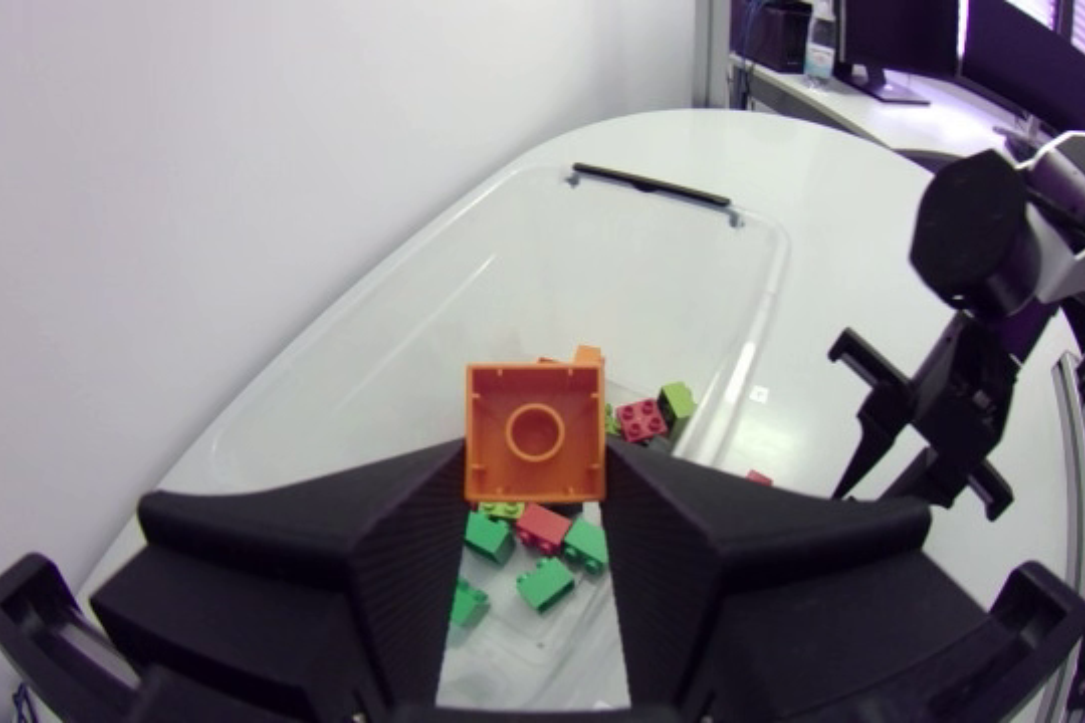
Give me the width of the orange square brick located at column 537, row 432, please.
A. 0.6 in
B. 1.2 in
B.

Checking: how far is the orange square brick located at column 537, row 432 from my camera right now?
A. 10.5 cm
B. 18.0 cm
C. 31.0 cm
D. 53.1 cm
A.

